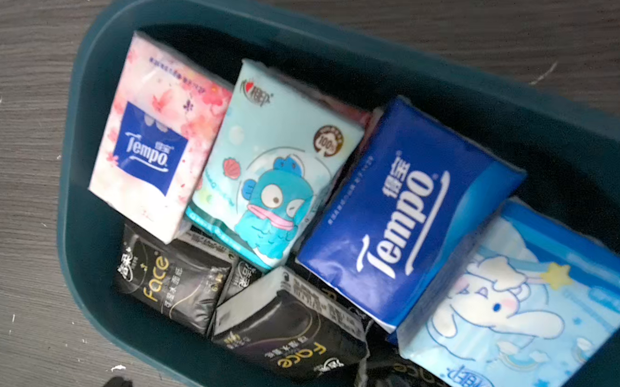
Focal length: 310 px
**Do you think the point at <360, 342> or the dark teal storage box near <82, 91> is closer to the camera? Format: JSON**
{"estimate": "dark teal storage box near <82, 91>"}

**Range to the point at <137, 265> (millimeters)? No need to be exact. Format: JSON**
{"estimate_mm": 153}

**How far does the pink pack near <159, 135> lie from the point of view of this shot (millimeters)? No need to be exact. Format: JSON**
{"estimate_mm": 127}

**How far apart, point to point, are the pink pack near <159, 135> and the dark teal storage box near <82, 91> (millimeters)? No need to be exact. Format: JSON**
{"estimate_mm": 38}

